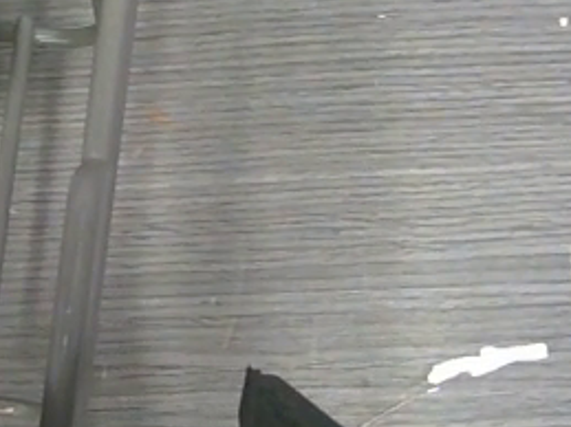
### Along the viewing direction, how far away is the spot at pixel (69, 27)?
Options: 45.0 cm | 23.0 cm | 16.4 cm | 32.1 cm
23.0 cm

### Say the depth of the spot at pixel (561, 322).
Options: 38.8 cm | 15.0 cm | 24.1 cm
24.1 cm

### Tell me how far into the scene the spot at pixel (402, 384) sits, measured from the camera.
Options: 23.4 cm | 11.9 cm
23.4 cm

### What's the camera depth reading for the spot at pixel (503, 362)?
Options: 23.8 cm | 13.7 cm
23.8 cm

### What's the distance from my viewpoint to the spot at pixel (380, 137)?
Options: 23.9 cm | 13.4 cm | 7.5 cm
23.9 cm

### Need depth of the spot at pixel (300, 75) from the camera.
Options: 35.0 cm | 23.7 cm | 16.1 cm | 10.9 cm
23.7 cm

### For this image, determine the depth of the spot at pixel (278, 58).
Options: 23.7 cm | 2.9 cm | 11.8 cm | 5.9 cm
23.7 cm

